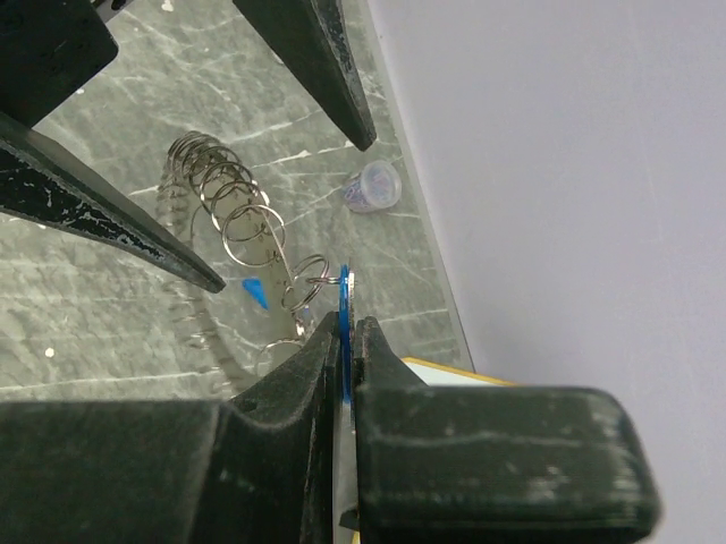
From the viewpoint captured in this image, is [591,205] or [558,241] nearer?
[591,205]

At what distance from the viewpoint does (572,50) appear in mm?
472

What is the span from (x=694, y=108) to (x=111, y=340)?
58.5 centimetres

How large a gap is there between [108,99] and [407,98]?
0.395m

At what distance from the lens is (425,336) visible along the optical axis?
661mm

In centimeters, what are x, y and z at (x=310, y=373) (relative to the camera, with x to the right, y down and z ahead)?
(-1.3, 2.1, 9.1)

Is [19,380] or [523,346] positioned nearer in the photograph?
[19,380]

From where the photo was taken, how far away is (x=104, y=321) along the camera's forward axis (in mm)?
410

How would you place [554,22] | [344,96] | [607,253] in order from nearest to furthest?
[344,96]
[554,22]
[607,253]

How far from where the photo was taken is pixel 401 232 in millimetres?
644

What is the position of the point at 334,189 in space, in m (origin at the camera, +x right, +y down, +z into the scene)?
(-0.049, -0.102, 0.579)

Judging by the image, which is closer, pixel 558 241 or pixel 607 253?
pixel 607 253

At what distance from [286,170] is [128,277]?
8.41 inches

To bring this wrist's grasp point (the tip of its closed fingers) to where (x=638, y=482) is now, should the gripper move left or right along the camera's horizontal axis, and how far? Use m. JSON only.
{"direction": "right", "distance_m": 0.021}

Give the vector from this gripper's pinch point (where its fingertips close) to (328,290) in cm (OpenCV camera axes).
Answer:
(-5.1, 1.1, 41.3)

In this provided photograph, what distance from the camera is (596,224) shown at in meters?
0.516

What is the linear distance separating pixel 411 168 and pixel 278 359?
34.3 cm

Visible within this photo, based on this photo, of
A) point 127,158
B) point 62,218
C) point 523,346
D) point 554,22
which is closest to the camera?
point 62,218

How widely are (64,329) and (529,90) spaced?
0.544m

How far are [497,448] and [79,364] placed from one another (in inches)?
18.11

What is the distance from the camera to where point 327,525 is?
77mm

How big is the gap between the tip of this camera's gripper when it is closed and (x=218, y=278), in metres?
0.052

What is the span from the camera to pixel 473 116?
58.8 centimetres

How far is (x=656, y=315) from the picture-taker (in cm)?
49.7

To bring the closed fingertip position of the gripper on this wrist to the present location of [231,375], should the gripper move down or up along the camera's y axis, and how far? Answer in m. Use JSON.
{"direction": "down", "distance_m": 0.099}

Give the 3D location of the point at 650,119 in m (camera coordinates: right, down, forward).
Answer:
(0.278, -0.149, 0.440)

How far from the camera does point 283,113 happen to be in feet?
1.769
